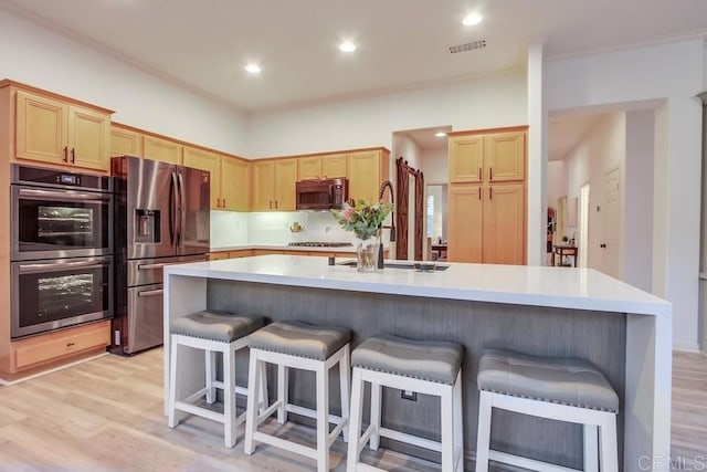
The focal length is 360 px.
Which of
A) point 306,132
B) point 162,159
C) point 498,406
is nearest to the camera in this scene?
point 498,406

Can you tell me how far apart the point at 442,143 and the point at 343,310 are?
18.9 feet

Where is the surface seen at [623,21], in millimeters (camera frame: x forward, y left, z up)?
(3283, -2440, 1936)

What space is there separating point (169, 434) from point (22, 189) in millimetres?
2197

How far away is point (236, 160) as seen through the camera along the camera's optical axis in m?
5.41

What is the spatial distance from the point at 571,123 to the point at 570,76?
2.81 metres

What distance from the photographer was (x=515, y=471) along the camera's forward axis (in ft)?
5.68

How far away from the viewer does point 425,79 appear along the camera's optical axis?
15.2 feet

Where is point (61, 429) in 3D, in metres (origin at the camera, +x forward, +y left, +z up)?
(2.10, 1.69, -1.12)

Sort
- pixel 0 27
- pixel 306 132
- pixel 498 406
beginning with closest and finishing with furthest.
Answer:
pixel 498 406
pixel 0 27
pixel 306 132

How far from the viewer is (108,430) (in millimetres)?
2092

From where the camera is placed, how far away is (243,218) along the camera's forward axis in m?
5.94

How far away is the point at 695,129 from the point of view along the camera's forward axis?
353 centimetres

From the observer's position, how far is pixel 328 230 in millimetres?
5531

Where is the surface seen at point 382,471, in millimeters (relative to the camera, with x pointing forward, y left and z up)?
(1518, -122, -983)

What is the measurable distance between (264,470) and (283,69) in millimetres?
4089

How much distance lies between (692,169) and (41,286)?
590cm

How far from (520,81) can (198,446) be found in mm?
4738

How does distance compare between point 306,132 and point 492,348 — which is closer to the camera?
point 492,348

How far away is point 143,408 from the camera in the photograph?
2.34 meters

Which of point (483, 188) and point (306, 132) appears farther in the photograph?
point (306, 132)

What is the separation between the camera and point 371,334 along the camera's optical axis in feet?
6.51

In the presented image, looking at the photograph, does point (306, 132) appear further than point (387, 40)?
Yes
